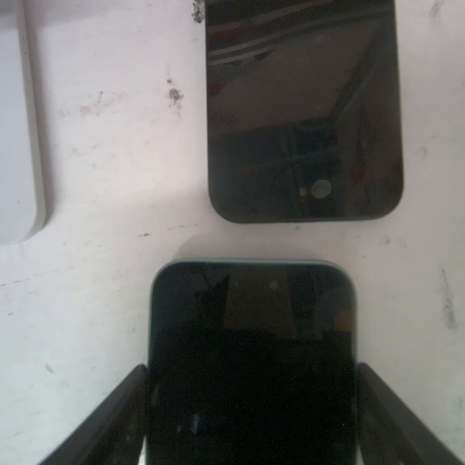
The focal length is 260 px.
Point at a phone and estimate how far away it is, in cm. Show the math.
Position in the image: (252, 391)
Edge pixels: (148, 362), (355, 362)
Apparent span = 355 - 148 = 207 px
True span ~ 7.1 cm
Distance = focal length * true span / apparent span = 260 * 7.1 / 207 = 8.9 cm
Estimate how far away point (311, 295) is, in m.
0.091
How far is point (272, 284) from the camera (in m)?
0.091
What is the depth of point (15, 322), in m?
0.100
